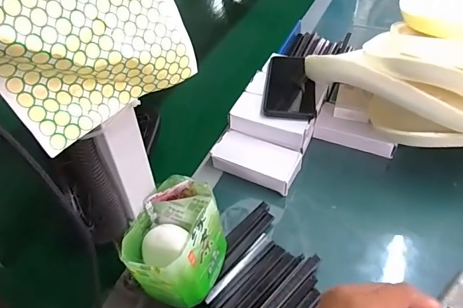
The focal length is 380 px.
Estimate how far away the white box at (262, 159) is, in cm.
57.4
